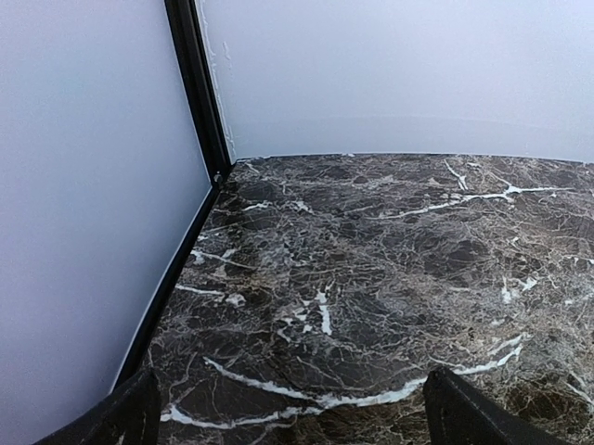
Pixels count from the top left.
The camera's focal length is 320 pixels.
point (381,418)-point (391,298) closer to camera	Point (381,418)
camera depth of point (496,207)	0.293 metres
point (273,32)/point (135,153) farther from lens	Point (273,32)
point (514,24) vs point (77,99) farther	Point (514,24)
